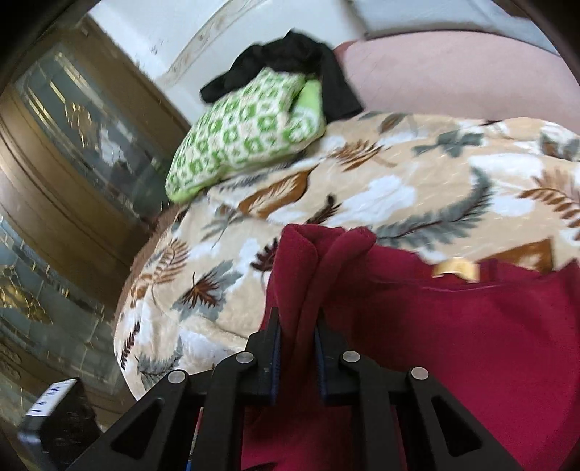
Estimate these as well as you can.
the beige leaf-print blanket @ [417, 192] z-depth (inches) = 10
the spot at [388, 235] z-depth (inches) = 10
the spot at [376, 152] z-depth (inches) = 12
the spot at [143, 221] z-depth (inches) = 36
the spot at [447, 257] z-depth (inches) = 8
